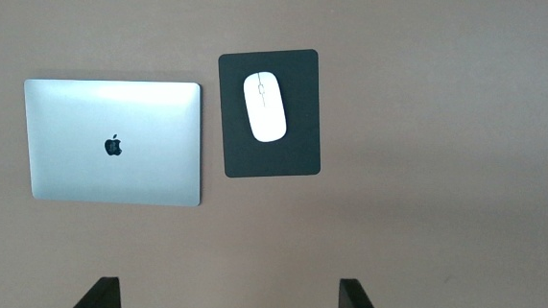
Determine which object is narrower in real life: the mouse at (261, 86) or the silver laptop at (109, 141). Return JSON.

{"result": "mouse"}

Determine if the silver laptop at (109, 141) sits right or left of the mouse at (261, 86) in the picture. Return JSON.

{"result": "left"}

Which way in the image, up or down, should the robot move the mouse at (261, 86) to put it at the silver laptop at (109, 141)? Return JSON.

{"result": "down"}

